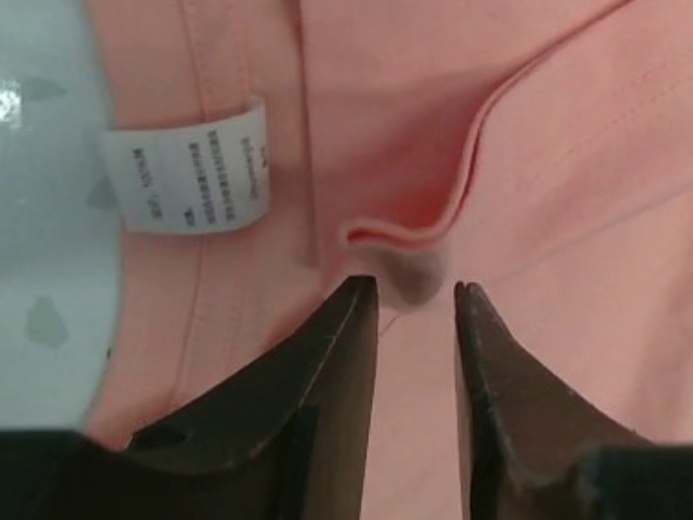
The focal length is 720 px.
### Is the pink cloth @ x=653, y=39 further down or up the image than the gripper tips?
up

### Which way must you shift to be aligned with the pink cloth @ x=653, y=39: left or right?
right

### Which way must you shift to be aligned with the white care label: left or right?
left

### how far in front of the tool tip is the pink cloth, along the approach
0.064 meters

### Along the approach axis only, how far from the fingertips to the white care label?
0.023 meters

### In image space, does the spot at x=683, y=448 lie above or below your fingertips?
below

